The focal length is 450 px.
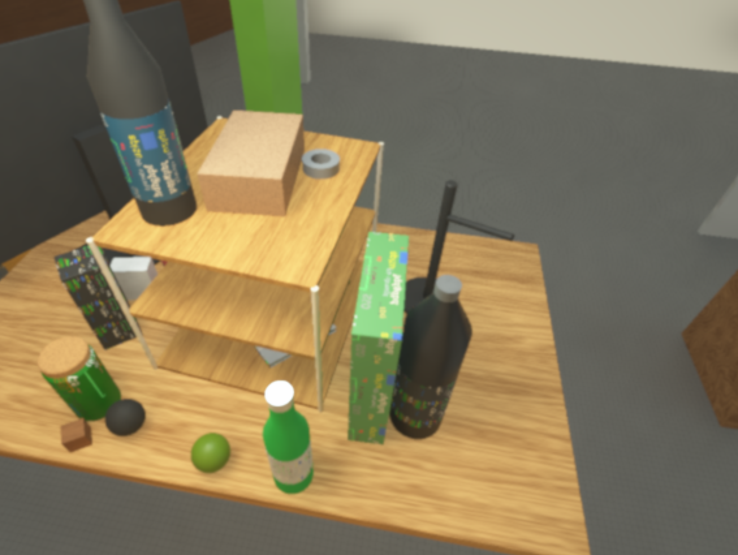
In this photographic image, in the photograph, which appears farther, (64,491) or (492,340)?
(64,491)

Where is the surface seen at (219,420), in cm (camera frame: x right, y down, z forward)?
(-24.3, 23.2, 71.8)

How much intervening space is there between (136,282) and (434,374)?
24.05 inches

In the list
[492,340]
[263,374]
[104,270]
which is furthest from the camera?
[492,340]

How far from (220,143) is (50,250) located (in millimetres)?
612

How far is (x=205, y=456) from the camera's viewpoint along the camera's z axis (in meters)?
0.62

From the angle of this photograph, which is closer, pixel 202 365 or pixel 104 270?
pixel 104 270

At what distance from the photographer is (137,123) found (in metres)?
0.50

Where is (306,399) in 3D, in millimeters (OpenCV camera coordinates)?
(-105, 204, 744)

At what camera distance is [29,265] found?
0.94 metres

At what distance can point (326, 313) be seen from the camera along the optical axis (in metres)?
0.69

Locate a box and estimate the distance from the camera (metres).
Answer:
(254, 164), 0.605 metres

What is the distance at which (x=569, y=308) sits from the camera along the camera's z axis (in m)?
2.10

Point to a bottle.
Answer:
(430, 360)

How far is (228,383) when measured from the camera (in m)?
0.76

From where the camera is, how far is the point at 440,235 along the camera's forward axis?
0.79m

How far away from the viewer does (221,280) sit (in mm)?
731

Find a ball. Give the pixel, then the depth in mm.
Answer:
(125, 417), 658 mm

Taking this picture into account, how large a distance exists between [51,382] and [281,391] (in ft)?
1.21

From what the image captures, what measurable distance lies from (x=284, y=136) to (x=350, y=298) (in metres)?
0.36
